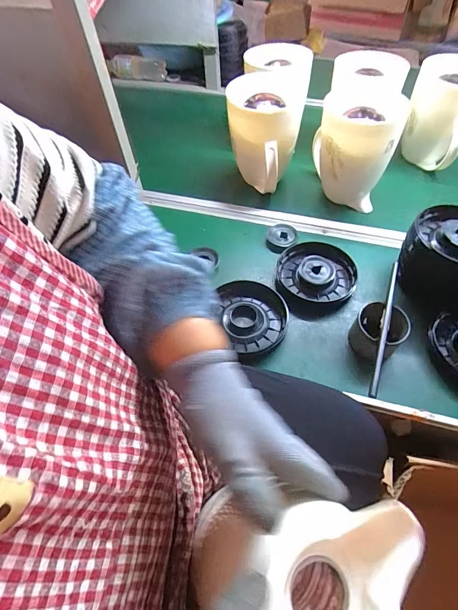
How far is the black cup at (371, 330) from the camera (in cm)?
51.5
